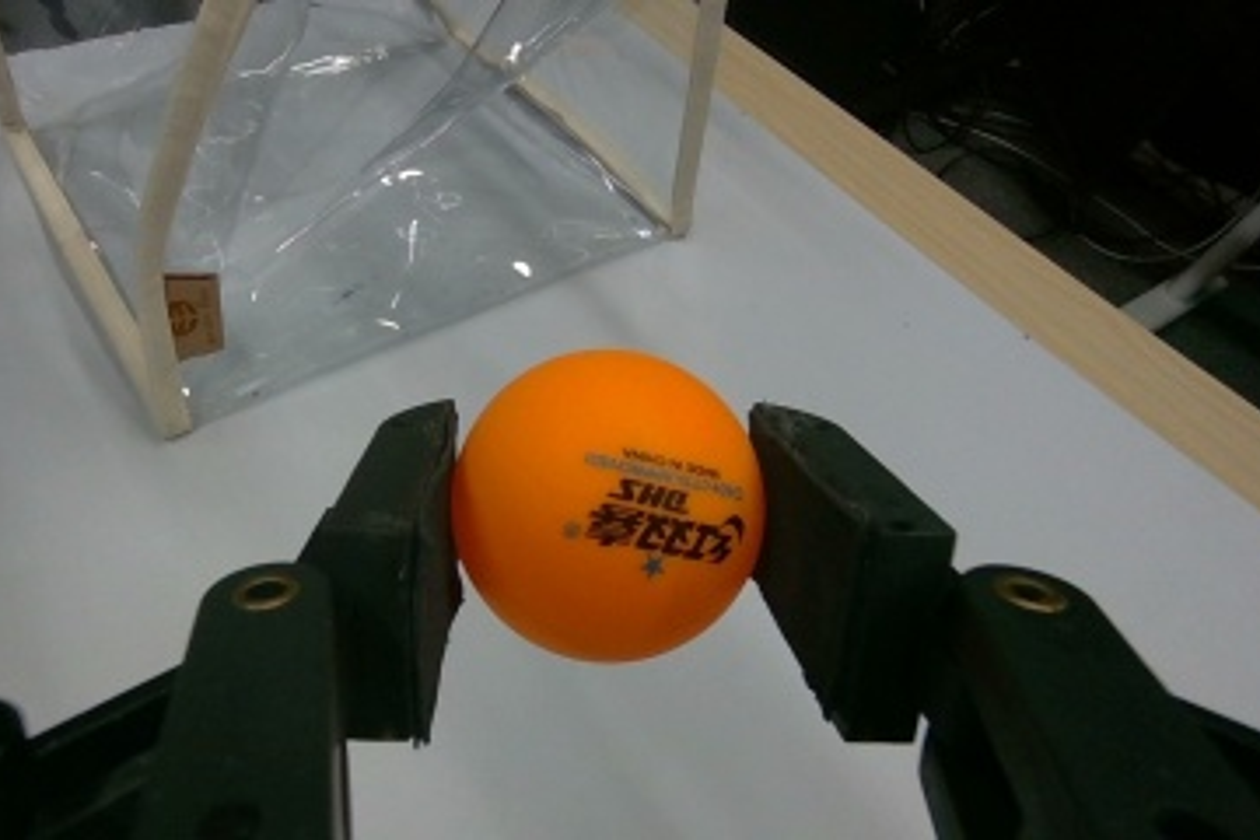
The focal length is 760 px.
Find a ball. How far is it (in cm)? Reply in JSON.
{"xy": [607, 509], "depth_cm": 6.8}
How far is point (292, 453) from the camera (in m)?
0.274
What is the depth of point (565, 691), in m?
0.235
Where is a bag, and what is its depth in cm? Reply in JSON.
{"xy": [379, 194], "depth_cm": 36.2}
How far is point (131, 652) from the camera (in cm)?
22.7
